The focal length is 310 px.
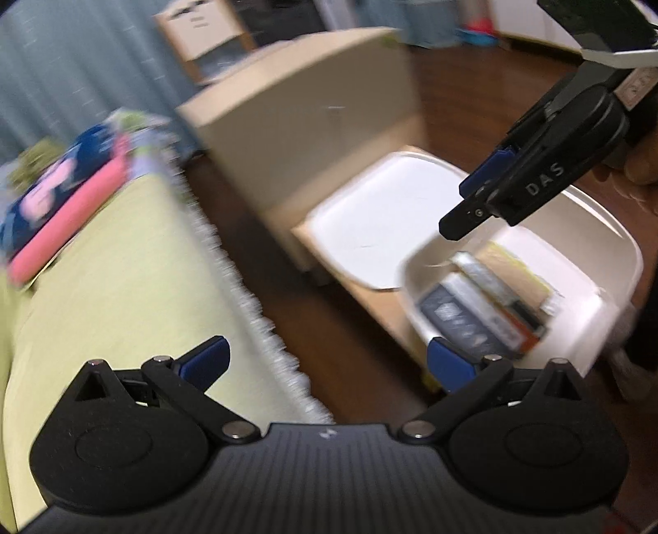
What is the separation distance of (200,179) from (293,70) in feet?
4.204

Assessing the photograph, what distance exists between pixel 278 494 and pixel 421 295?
33.2 cm

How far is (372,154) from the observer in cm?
59.7

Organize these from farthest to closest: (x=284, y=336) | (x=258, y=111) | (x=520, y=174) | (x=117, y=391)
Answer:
(x=284, y=336), (x=258, y=111), (x=520, y=174), (x=117, y=391)

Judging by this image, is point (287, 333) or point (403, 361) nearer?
point (403, 361)

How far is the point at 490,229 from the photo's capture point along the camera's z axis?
396 mm

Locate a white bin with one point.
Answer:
(609, 234)

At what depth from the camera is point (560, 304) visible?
13.49 inches

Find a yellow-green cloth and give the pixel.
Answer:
(123, 279)

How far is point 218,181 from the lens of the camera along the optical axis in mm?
1406

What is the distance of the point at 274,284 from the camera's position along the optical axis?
847mm

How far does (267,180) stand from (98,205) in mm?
526

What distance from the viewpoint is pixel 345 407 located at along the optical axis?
0.584 m

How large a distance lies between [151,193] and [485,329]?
64.4 cm

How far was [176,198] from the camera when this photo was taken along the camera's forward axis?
65.6 centimetres

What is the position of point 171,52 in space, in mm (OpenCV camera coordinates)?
(-903, -1231, 1263)

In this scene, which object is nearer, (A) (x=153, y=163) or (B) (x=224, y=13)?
(A) (x=153, y=163)

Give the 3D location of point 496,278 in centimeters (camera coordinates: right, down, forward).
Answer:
(18.7, 1.1, 31.2)

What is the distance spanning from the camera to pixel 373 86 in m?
0.503
